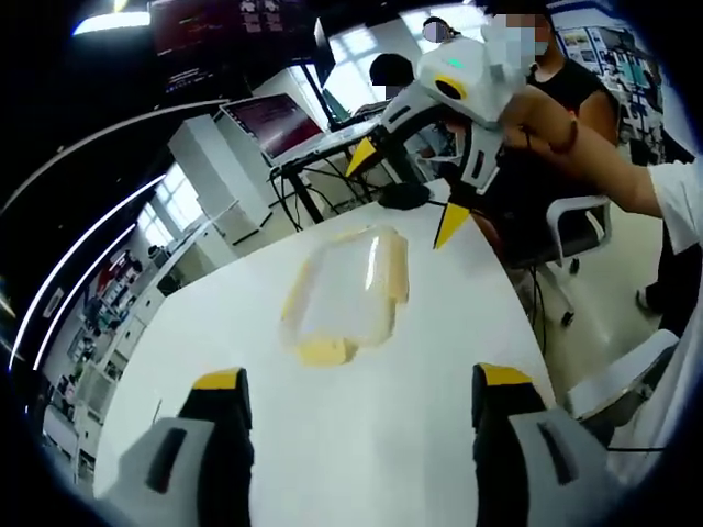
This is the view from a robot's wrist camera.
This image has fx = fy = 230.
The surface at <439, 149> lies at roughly 90.2 cm from the camera.
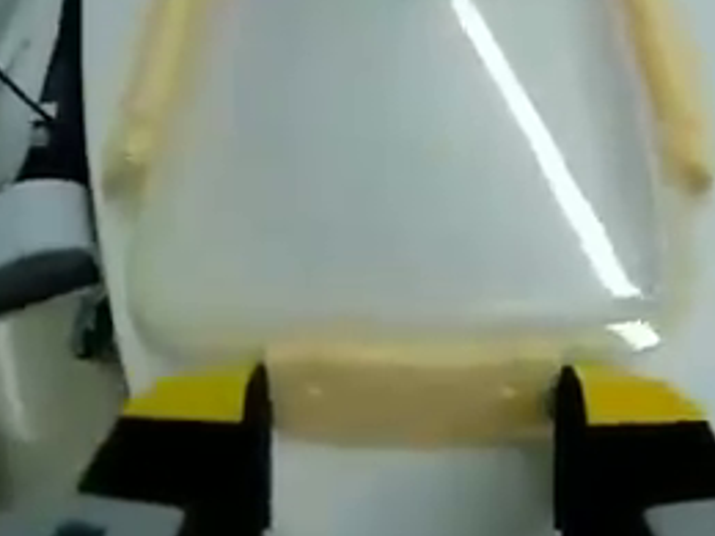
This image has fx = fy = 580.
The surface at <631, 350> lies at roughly 12.8 cm from the camera.
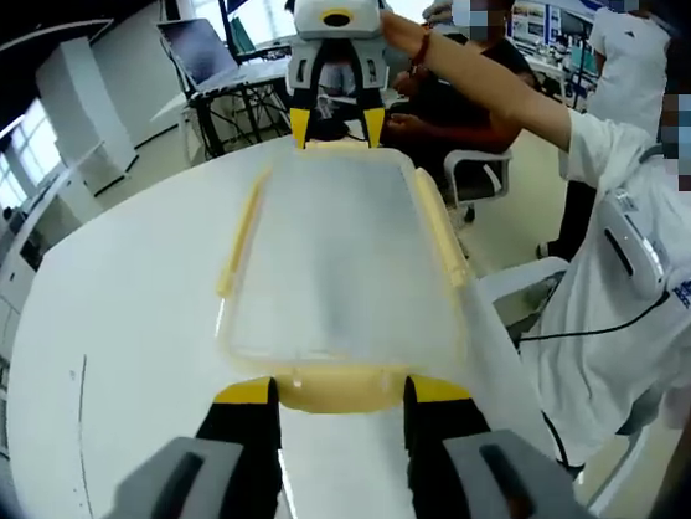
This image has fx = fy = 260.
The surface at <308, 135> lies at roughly 23.1 cm from the camera.
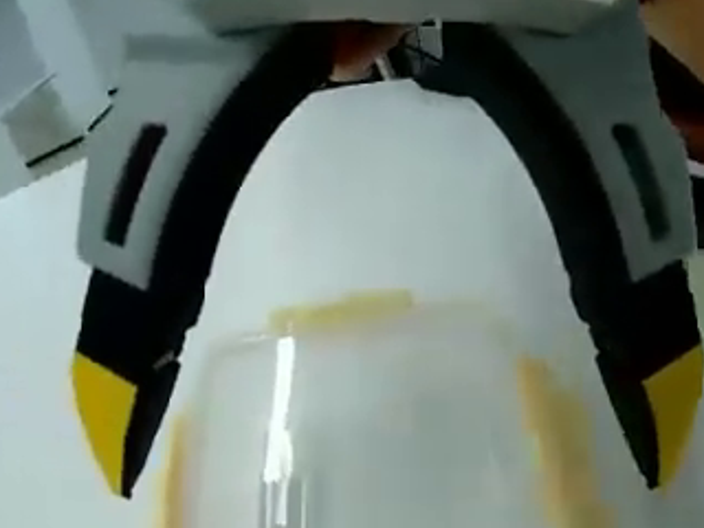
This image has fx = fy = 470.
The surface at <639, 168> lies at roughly 8.4 cm from the camera.
